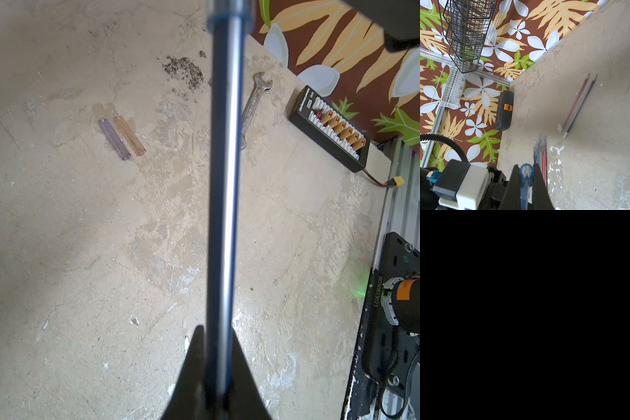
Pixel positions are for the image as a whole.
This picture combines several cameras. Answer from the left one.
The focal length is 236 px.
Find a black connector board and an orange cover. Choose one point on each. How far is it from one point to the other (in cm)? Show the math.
Black connector board: at (329, 130), depth: about 37.0 cm
Orange cover: at (130, 136), depth: about 26.7 cm
Difference across the image: about 28.0 cm
Depth difference = 37.0 - 26.7 = 10.3 cm
Distance = sqrt(difference across the image^2 + depth difference^2) = sqrt(28.0^2 + 10.3^2) = 29.8 cm
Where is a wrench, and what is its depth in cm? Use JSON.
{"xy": [253, 105], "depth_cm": 35.1}
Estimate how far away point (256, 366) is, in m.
0.247
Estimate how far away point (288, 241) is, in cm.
30.7
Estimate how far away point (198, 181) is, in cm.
28.5
